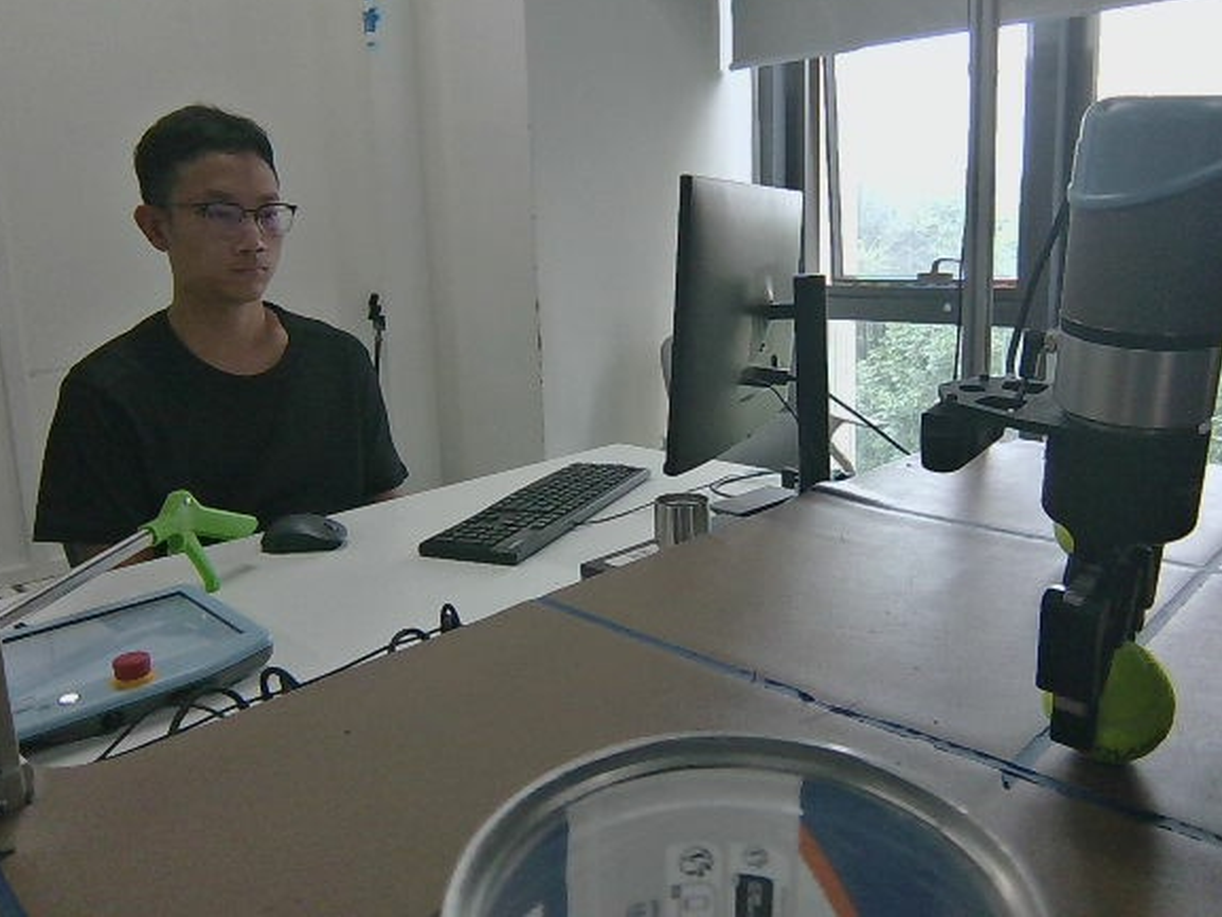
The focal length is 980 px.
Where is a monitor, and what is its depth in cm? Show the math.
Location: (740, 229)
Opposite edges: (722, 456), (744, 184)
Size in pixels = sqrt((744 - 722)^2 + (456 - 184)^2) = 273 px
Actual size: about 32.4 cm
Depth = focal length * actual size / size in pixels = 980 * 32.4 / 273 = 116.3 cm
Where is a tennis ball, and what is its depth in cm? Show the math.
Location: (1136, 716)
Opposite edges: (1121, 763), (1152, 655)
Size in pixels = sqrt((1152 - 1121)^2 + (763 - 655)^2) = 112 px
Actual size: about 5.9 cm
Depth = focal length * actual size / size in pixels = 980 * 5.9 / 112 = 51.6 cm
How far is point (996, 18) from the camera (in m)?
1.263
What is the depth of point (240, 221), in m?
1.361
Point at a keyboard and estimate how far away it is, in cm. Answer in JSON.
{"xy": [538, 513], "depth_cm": 135.3}
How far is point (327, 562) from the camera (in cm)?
122.8
